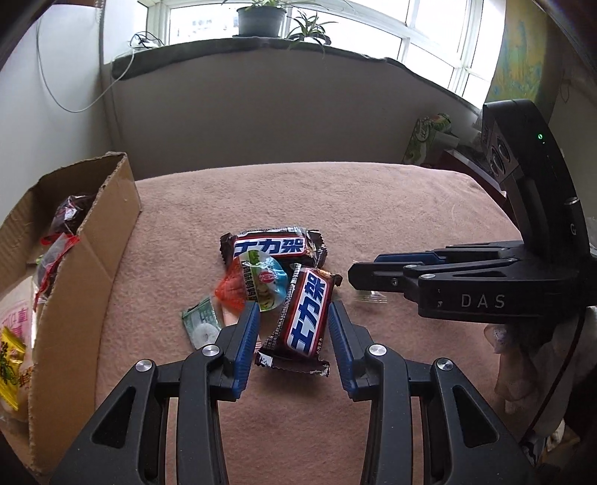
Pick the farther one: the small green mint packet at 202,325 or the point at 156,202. point at 156,202
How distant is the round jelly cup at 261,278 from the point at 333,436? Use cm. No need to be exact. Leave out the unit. 11
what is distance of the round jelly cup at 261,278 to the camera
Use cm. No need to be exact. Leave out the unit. 14
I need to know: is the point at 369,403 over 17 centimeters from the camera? no
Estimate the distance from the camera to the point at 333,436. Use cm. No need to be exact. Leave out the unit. 10
